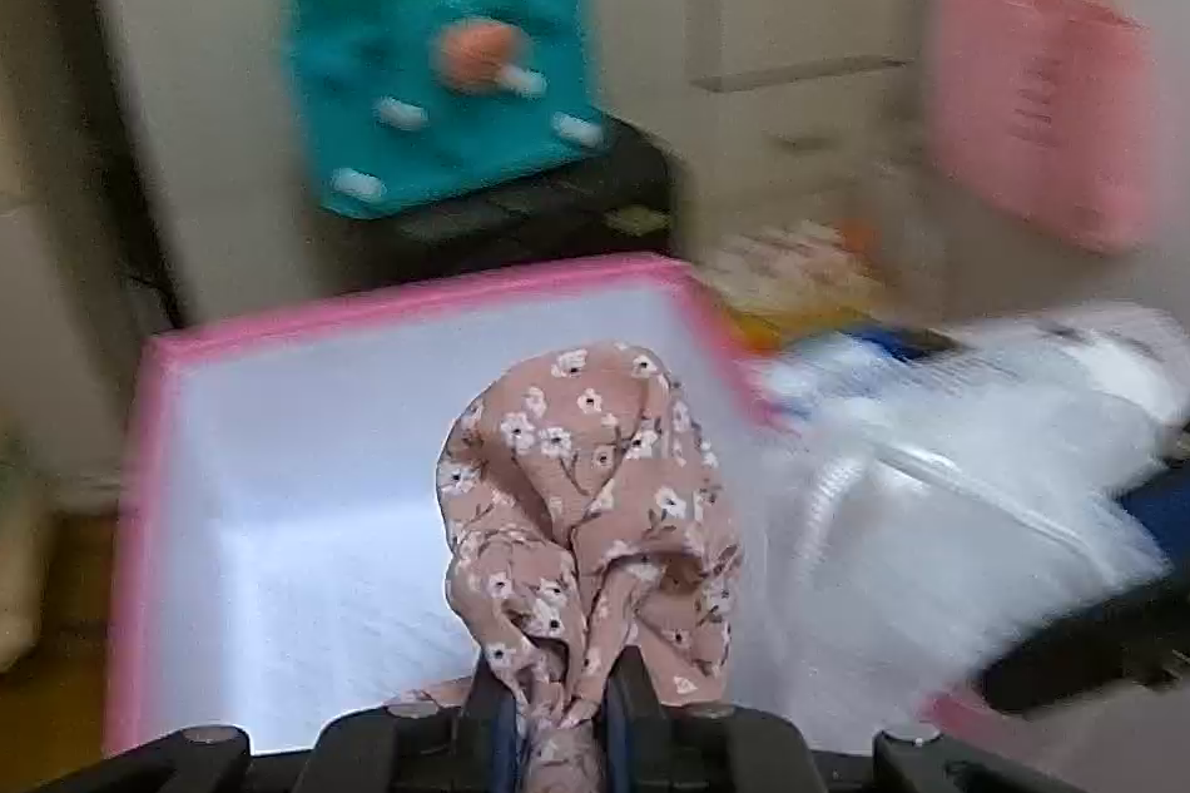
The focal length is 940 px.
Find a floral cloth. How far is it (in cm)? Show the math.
Location: (590, 510)
Edge pixels: (464, 627), (729, 651)
Size in the image = √((729 - 464)² + (651 - 627)²) = 266 px
Actual size ≈ 4.2 cm
Depth = focal length · actual size / size in the image = 940 · 4.2 / 266 = 14.8 cm
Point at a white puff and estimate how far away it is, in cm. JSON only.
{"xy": [980, 479], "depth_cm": 14.3}
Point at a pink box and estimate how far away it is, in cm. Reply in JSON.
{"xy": [140, 479], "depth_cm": 27.3}
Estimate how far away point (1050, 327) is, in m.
0.492
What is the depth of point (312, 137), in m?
0.798
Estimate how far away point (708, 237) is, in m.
1.294
